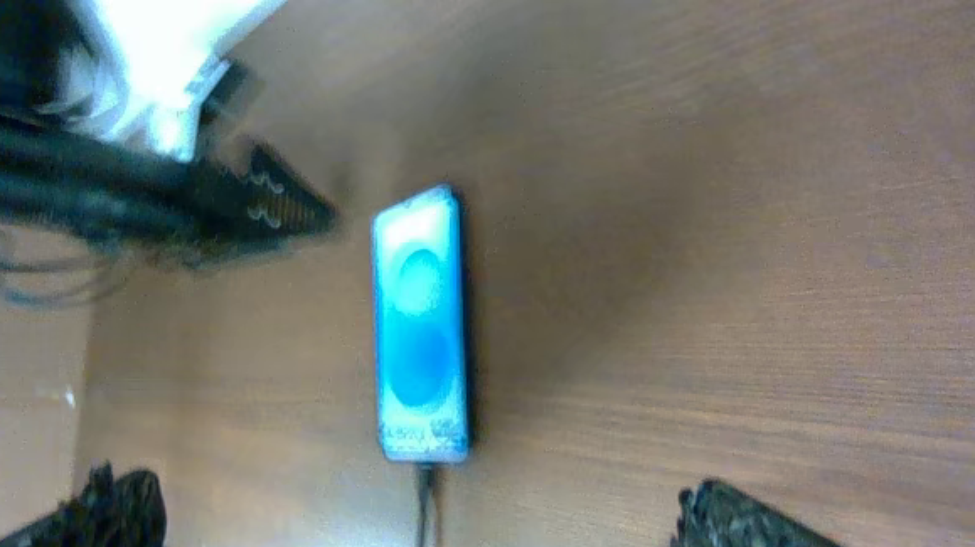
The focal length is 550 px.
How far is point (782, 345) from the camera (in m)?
0.209
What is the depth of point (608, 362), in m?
0.257
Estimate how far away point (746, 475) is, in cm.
21.1
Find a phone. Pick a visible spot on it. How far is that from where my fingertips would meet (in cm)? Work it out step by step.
Where the fingertips would meet: at (430, 501), depth ≈ 9.5 cm
Phone: at (423, 414), depth ≈ 32.3 cm
Forward = object depth - fingertip depth = 32.3 - 9.5 = 22.8 cm
Right of the fingertips ≈ -0.4 cm
Down from the fingertips ≈ 3.2 cm
Straight-line distance = sqrt(forward^2 + right^2 + down^2) = sqrt(22.8^2 + (-0.4)^2 + 3.2^2) = 23.0 cm
